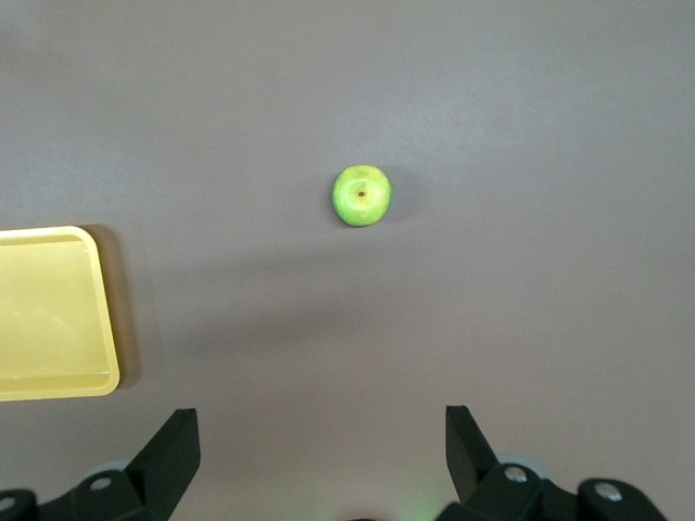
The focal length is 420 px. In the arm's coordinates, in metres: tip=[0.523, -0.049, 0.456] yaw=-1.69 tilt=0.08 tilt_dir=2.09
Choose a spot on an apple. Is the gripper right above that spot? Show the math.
Apple: pixel (359, 195)
Where the gripper would land: (360, 251)
Gap right in the picture: about 0.002 m
Gap up in the picture: about 0.080 m
Picture right, in the arm's axes = (cos(yaw), sin(yaw)) = (cos(-1.69), sin(-1.69)) = (-0.119, -0.993)
Picture up, in the arm's axes = (-sin(yaw), cos(yaw)) = (0.993, -0.119)
Move = gap right * picture right + gap up * picture up = 0.002 * (-0.119, -0.993) + 0.080 * (0.993, -0.119) = (0.079, -0.012) m
New position = tip + move = (0.523, -0.049) + (0.079, -0.012) = (0.602, -0.061) m
Length of the move = sqrt(0.079^2 + (-0.012)^2) = 0.080 m
Lined up (within 0.02 m)? 0.080 >= 0.02, so no
